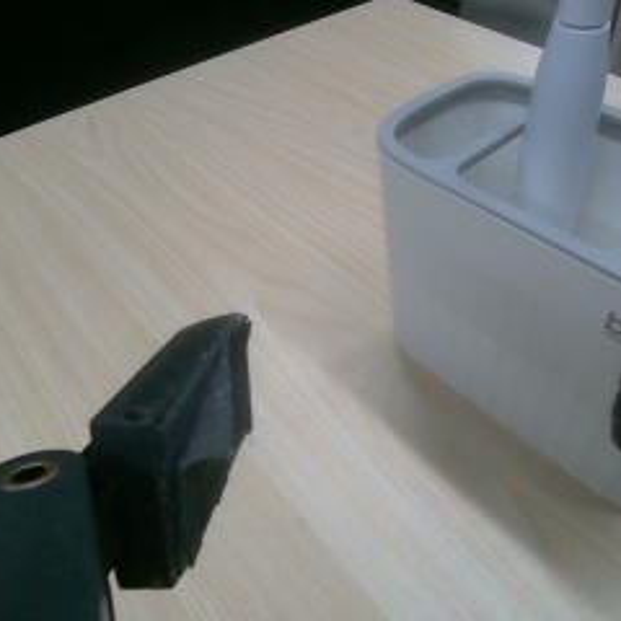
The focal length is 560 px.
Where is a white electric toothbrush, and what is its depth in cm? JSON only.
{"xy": [570, 73], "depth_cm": 17.0}
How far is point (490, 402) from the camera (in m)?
0.24
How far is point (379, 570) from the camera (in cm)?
20.8
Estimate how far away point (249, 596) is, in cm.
20.3
